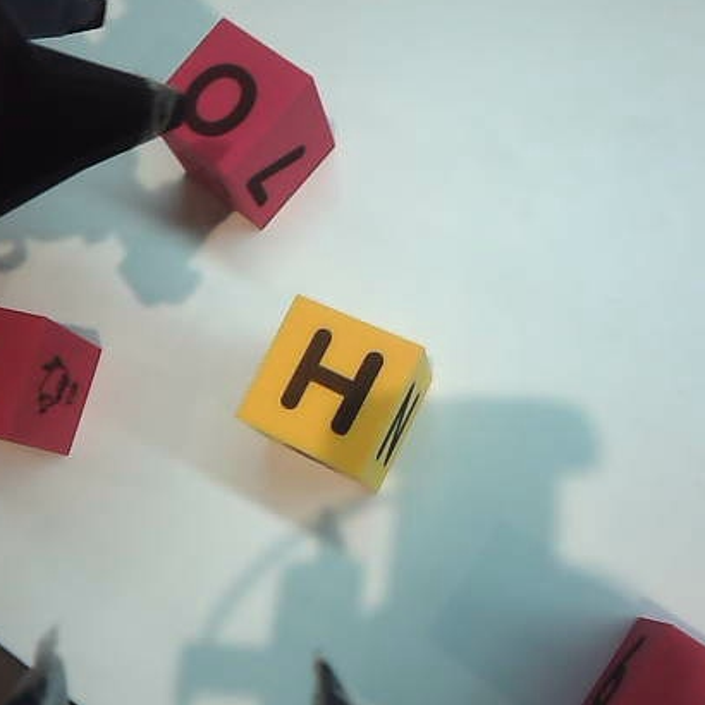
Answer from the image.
- fingertip-to-crimson block at pixel (0,372) lateral offset: 9.6 cm left
- TCP approach offset of the crimson block at pixel (0,372): 19.5 cm
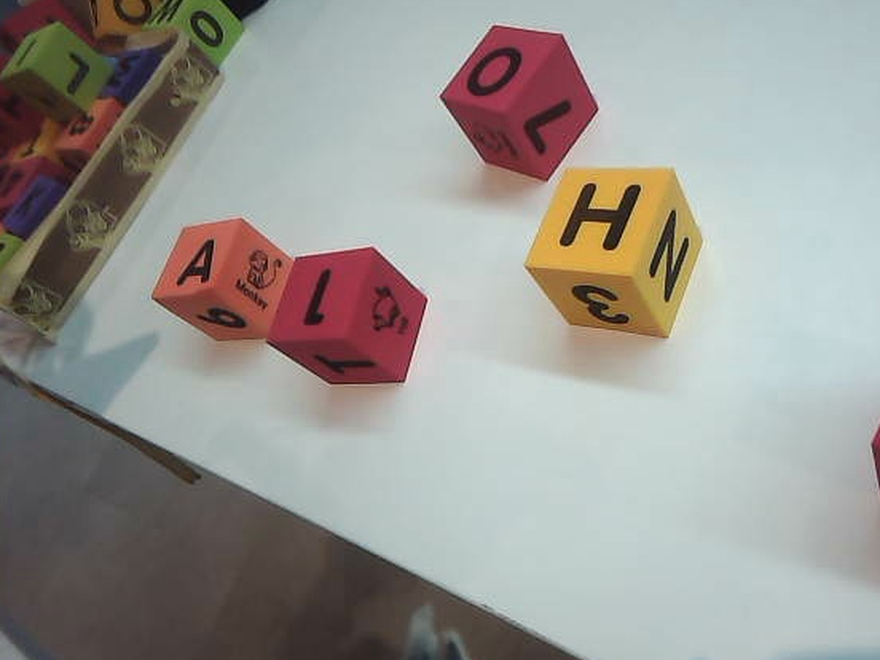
- fingertip-to-orange block at pixel (222,279) lateral offset: 15.5 cm left
- TCP approach offset of the orange block at pixel (222,279): 30.4 cm
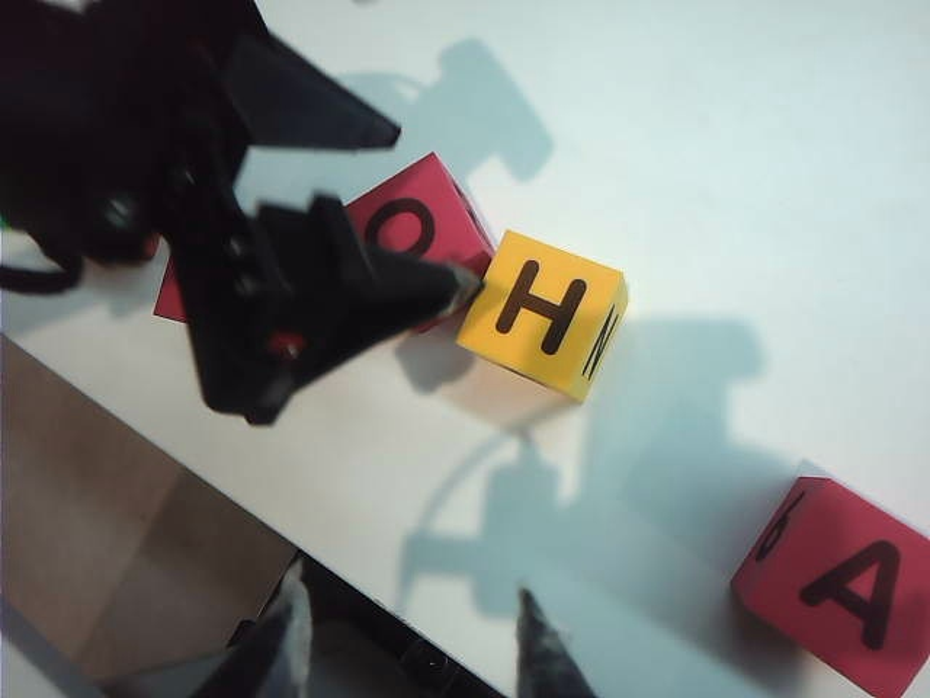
- fingertip-to-block at pixel (834,573) lateral offset: 12.4 cm right
- TCP approach offset of the block at pixel (834,573): 8.5 cm
